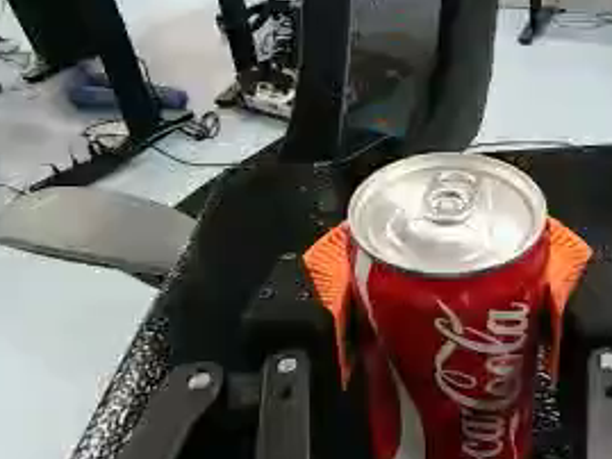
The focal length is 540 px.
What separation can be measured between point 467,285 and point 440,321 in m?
0.013

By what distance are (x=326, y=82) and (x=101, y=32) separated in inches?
61.98

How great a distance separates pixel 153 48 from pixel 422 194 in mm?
3172

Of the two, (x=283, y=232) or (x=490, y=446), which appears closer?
(x=490, y=446)

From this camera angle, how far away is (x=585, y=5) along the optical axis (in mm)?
2615

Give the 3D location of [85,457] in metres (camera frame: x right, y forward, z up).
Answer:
(-0.081, 0.253, -0.086)

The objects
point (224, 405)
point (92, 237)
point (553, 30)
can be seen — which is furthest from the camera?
point (553, 30)

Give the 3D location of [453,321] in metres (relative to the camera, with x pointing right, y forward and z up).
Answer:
(0.038, 0.141, -0.024)

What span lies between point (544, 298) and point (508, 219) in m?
0.025

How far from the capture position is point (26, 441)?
1.272 m

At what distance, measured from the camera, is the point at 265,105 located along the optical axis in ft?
6.993

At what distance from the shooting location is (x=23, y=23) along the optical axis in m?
3.004

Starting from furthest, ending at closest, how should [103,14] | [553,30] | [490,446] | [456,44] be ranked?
[553,30] > [103,14] > [456,44] > [490,446]

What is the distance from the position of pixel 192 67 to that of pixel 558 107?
1764mm

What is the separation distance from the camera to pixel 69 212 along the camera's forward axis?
73.6 cm

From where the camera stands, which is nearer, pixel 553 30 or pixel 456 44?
pixel 456 44

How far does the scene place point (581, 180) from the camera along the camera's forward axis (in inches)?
12.58

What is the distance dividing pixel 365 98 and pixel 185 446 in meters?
0.417

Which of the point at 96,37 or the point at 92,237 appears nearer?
the point at 92,237

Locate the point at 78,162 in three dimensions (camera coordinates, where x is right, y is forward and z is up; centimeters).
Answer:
(-71.5, 197.3, 23.2)

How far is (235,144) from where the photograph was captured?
2.076m

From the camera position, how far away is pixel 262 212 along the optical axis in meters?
0.359

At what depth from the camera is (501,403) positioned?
163 millimetres
